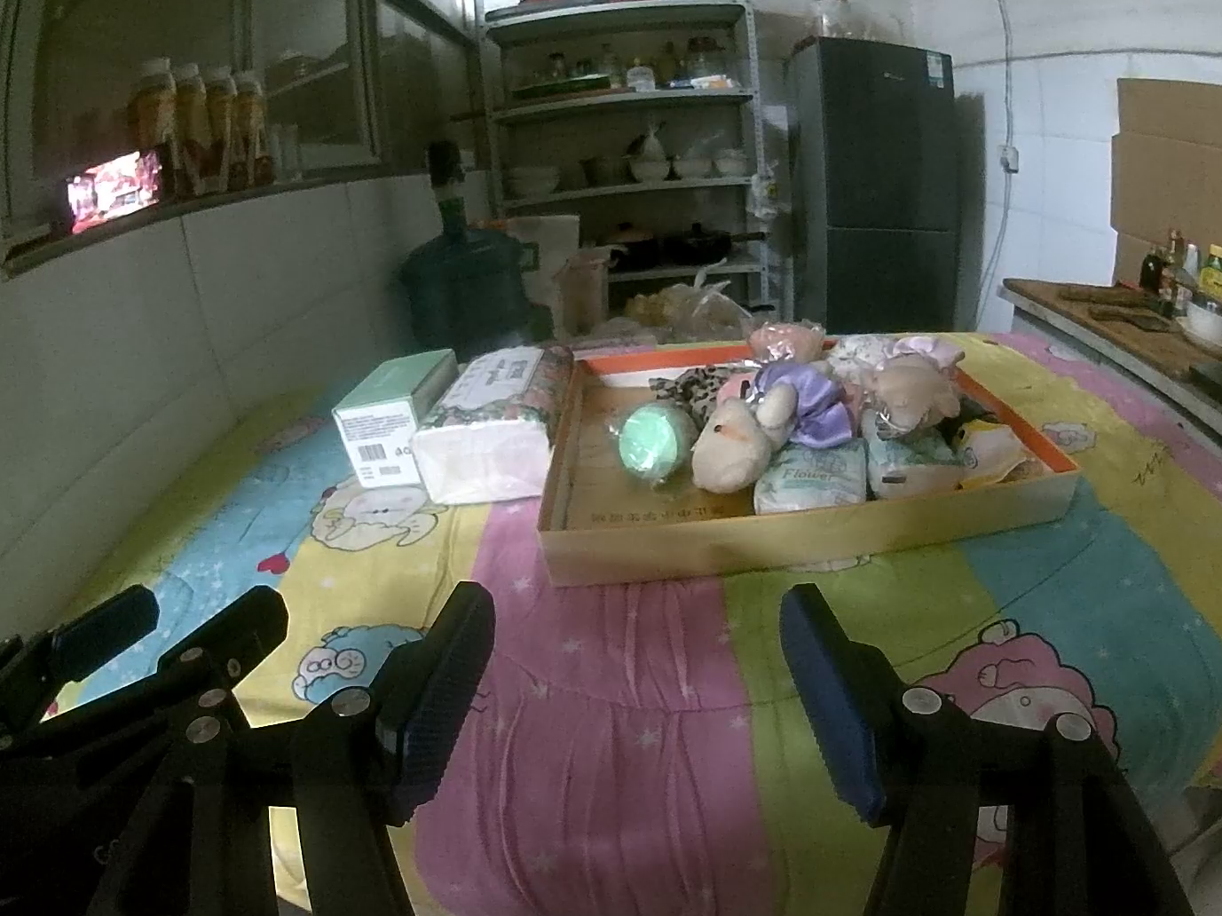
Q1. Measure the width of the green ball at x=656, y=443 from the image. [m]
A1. 0.04 metres

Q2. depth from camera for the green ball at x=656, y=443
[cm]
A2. 31 centimetres

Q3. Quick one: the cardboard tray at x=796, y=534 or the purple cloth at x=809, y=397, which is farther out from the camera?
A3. The purple cloth

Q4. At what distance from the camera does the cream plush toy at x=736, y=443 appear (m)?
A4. 0.27 metres

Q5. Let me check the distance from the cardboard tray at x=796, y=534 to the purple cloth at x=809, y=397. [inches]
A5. 3 inches

